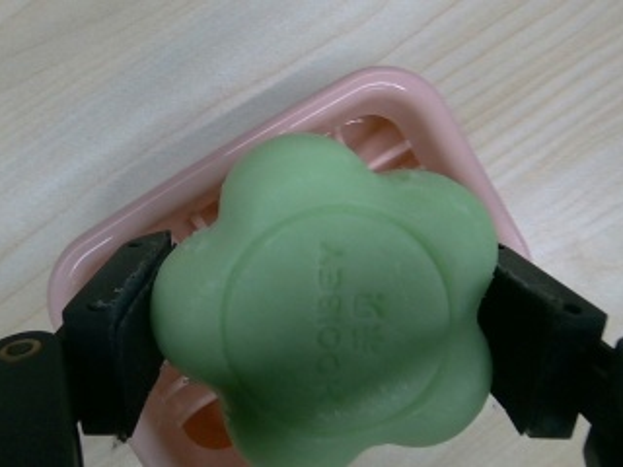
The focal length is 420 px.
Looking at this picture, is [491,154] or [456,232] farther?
[491,154]

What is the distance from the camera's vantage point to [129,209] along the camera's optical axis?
0.358ft

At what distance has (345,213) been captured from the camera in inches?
2.71

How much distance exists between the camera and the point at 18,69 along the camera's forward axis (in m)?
0.130

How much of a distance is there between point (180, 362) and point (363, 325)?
0.106 feet

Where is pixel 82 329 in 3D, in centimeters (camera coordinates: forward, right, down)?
(6.3, -3.6, 1.5)

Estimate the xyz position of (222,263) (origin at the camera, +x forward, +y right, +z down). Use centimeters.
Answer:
(6.9, -1.5, 0.5)

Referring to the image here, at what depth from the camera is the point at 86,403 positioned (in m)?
0.066

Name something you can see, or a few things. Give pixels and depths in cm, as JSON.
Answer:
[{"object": "pink soap dish", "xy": [403, 104], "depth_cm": 12.1}]

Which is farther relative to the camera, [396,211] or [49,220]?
[49,220]

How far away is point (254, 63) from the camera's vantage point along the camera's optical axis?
140 millimetres

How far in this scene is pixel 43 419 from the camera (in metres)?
0.049

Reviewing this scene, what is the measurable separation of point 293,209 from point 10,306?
0.399 feet

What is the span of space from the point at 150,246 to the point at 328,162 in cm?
4.0

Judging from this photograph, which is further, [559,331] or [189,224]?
[189,224]

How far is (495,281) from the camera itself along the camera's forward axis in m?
0.085

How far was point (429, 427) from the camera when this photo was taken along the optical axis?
3.04 inches
